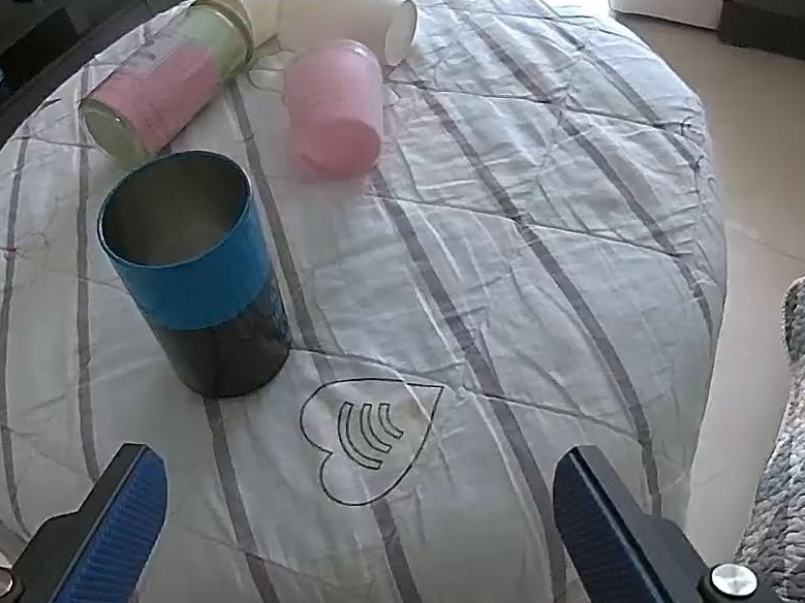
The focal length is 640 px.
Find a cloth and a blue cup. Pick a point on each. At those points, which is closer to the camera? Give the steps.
Cloth: pixel (514, 295), depth: about 32.1 cm
Blue cup: pixel (181, 234), depth: about 27.5 cm
Comparison: 27.5 < 32.1
Closer: blue cup
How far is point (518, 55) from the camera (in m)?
0.44
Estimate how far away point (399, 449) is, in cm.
28.2
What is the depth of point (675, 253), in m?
0.32
